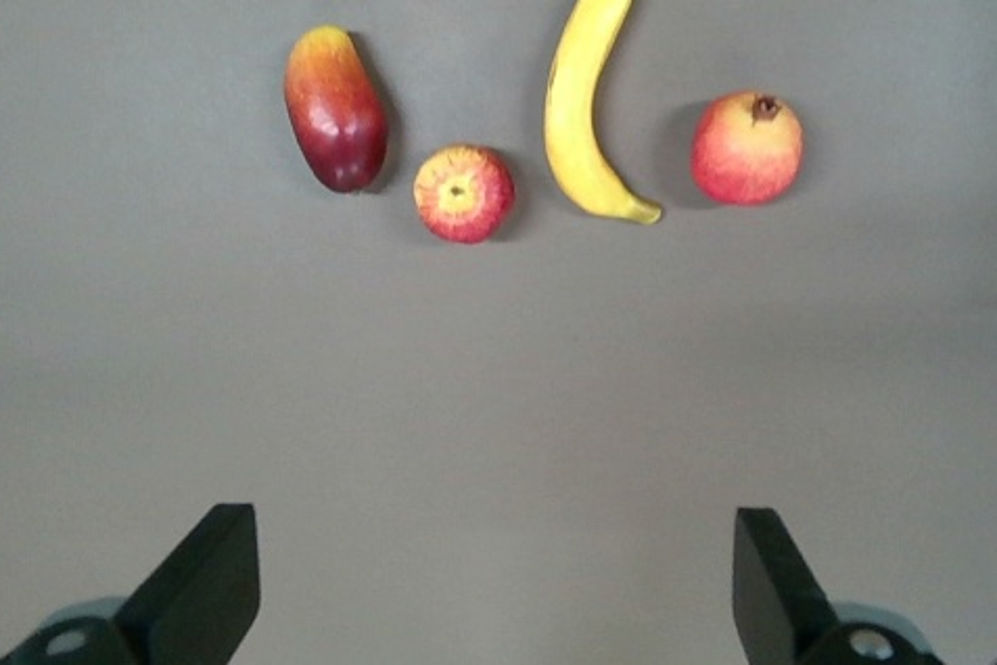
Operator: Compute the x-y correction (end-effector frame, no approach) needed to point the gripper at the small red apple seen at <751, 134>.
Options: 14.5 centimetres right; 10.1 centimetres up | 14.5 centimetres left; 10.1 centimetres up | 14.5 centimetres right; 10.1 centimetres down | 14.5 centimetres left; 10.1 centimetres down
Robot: 14.5 centimetres right; 10.1 centimetres up
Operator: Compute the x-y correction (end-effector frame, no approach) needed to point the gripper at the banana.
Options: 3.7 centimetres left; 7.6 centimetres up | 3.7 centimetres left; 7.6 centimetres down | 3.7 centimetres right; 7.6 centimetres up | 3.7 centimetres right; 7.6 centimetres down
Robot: 3.7 centimetres right; 7.6 centimetres up
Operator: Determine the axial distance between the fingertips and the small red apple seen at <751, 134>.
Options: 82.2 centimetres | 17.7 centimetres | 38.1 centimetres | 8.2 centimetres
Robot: 38.1 centimetres
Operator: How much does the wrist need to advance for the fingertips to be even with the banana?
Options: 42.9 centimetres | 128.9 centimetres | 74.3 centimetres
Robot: 42.9 centimetres
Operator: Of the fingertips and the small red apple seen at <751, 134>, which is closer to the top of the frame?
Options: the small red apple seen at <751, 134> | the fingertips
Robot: the small red apple seen at <751, 134>
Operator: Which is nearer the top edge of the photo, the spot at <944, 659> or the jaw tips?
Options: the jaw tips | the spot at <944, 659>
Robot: the jaw tips
